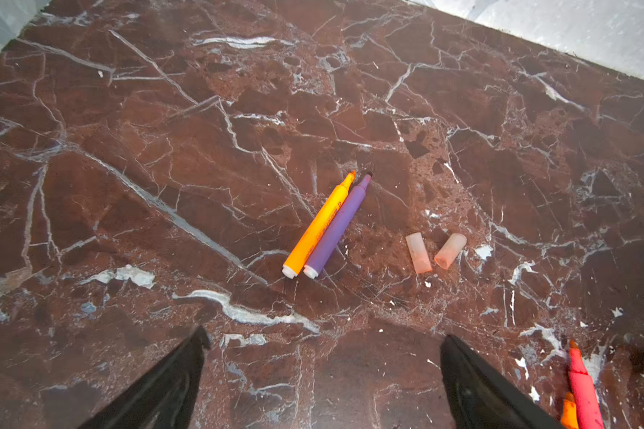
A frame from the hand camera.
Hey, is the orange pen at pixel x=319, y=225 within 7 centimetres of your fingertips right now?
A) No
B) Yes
A)
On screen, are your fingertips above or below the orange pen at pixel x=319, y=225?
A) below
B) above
A)
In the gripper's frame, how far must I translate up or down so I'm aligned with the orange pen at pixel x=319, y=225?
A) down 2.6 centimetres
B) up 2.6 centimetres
A)
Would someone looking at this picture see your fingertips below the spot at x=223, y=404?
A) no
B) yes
A)
